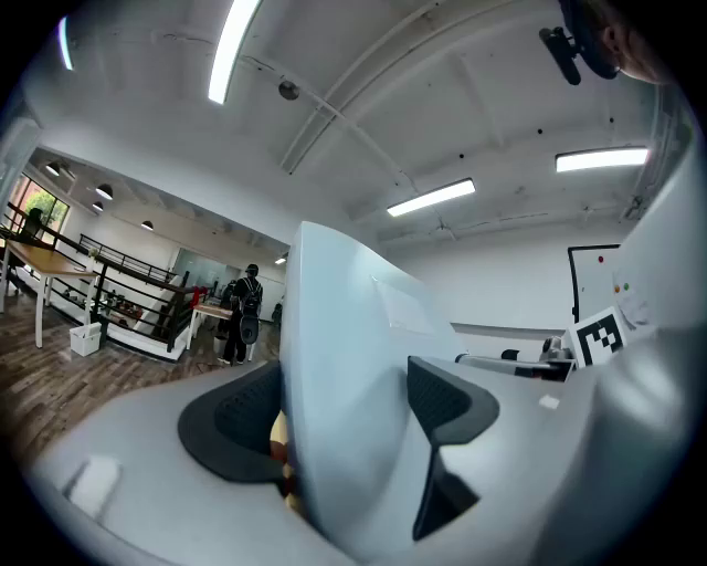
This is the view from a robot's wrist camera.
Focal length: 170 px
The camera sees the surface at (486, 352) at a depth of 217.7 cm.
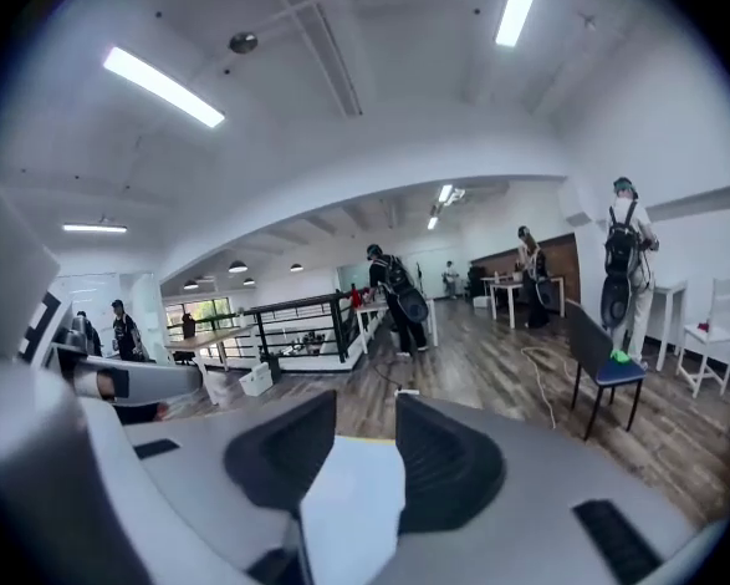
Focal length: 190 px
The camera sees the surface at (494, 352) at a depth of 207.4 cm.
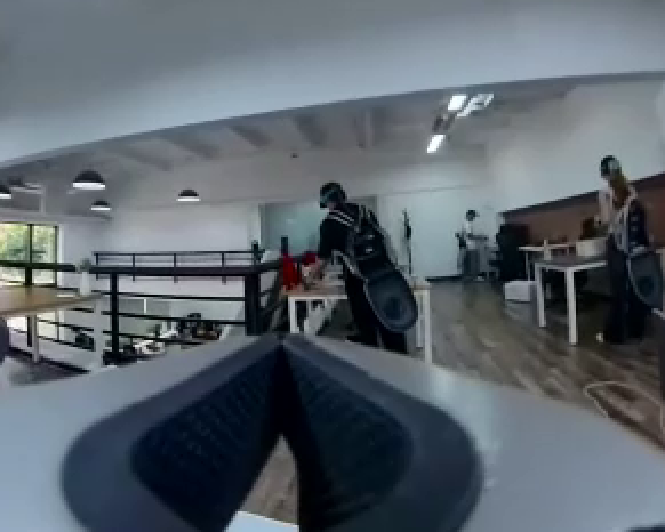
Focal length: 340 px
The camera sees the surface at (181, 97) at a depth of 248.1 cm.
